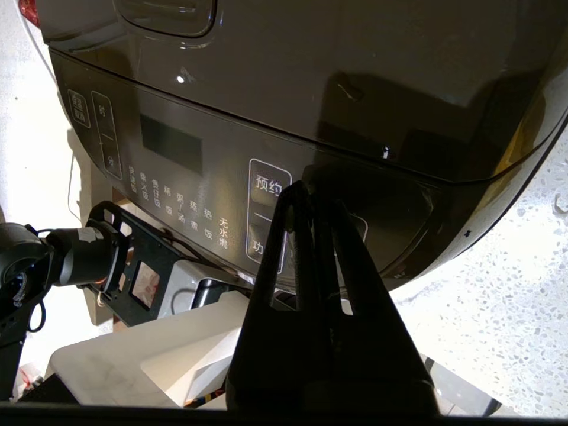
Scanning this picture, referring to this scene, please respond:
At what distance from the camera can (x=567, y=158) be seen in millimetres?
248

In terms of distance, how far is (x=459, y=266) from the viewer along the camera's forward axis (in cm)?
30.3

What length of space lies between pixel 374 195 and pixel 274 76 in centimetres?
4.8

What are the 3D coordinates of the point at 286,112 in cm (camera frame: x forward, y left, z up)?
(12.3, -0.1, 3.2)

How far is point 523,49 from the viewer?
85 mm

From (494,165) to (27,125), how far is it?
889 mm

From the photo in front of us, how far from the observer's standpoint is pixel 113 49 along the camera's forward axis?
0.551 ft

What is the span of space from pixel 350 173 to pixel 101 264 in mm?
483

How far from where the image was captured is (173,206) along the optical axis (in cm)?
18.6

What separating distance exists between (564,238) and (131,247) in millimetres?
481

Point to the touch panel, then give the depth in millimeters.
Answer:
(178,172), 172 millimeters

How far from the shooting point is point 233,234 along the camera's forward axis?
16.4 centimetres

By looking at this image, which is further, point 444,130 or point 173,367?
point 173,367

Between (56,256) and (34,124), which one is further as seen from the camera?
(34,124)

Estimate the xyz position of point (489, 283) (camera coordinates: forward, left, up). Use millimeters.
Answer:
(293, -156, -54)

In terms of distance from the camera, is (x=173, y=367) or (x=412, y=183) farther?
(x=173, y=367)

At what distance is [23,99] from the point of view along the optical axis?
0.746 m

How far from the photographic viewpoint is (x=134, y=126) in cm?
18.1
